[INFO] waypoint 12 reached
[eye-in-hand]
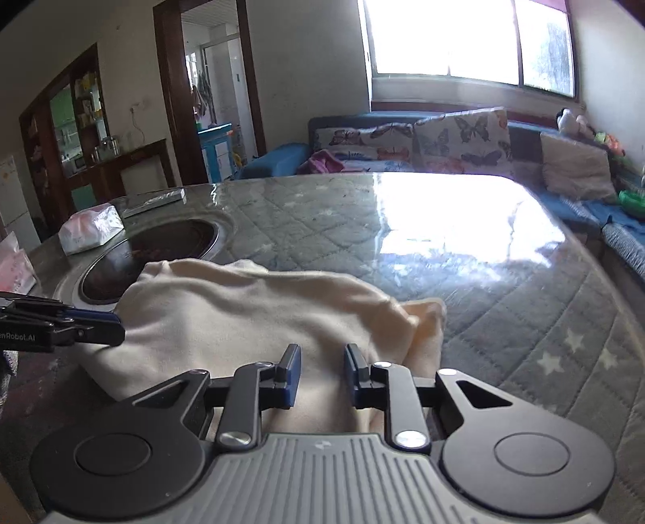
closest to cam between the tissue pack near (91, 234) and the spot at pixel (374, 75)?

tissue pack near (91, 234)

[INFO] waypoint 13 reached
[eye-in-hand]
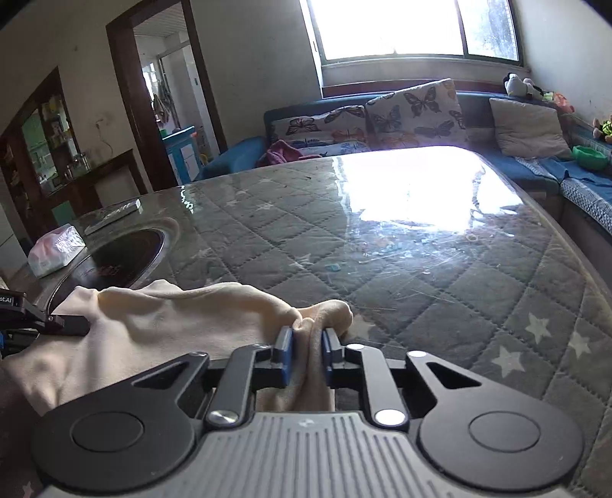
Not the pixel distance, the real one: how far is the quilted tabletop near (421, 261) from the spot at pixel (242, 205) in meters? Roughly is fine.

0.29

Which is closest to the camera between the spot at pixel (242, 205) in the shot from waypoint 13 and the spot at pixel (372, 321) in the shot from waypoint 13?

spot at pixel (372, 321) in the shot from waypoint 13

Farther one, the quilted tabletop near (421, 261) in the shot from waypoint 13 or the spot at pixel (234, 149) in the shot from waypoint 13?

spot at pixel (234, 149) in the shot from waypoint 13

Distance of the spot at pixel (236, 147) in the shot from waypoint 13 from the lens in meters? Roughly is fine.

1.63

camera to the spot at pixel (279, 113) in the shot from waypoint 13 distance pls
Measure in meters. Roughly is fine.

1.75

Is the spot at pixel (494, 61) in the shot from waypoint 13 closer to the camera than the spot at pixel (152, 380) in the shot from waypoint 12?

no

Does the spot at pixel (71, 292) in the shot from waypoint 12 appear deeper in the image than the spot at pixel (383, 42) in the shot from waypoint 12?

no

